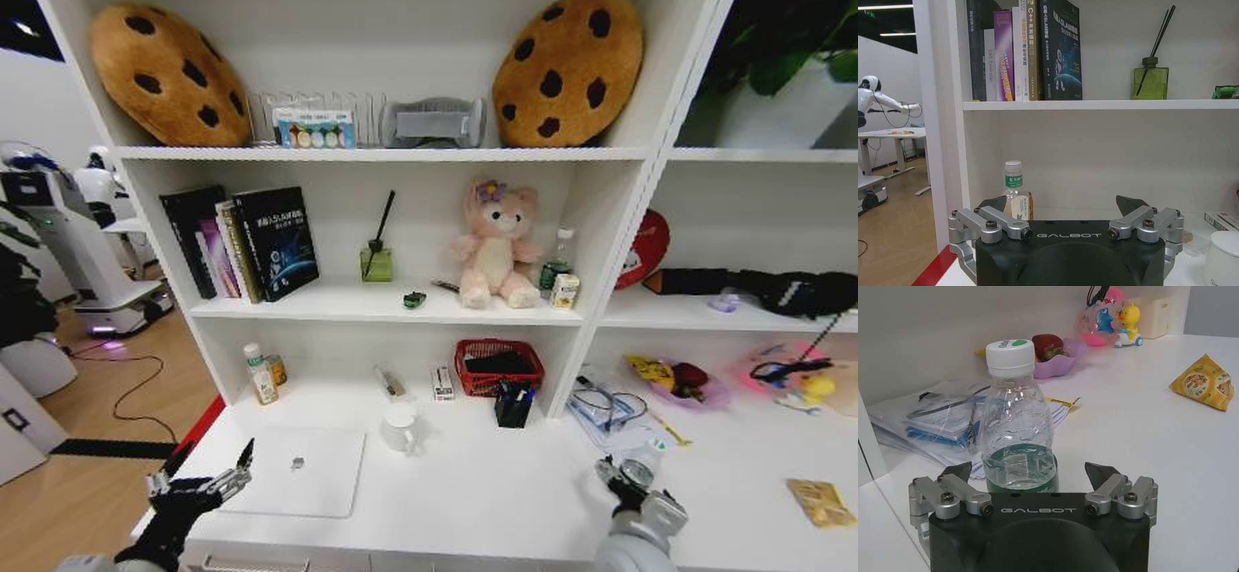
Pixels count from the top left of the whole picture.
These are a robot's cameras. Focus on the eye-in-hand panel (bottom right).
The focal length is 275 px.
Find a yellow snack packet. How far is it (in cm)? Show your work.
Location: (1202, 382)
Opposite edges: (1196, 400), (1216, 363)
Apparent span = sqrt((1216 - 1196)^2 + (400 - 363)^2) = 42 px
Actual span ≈ 6.6 cm
Distance from the camera = focal length * actual span / apparent span = 275 * 6.6 / 42 = 43.2 cm
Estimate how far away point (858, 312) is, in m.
0.49
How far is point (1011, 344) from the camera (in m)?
0.18
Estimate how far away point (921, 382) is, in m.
0.60
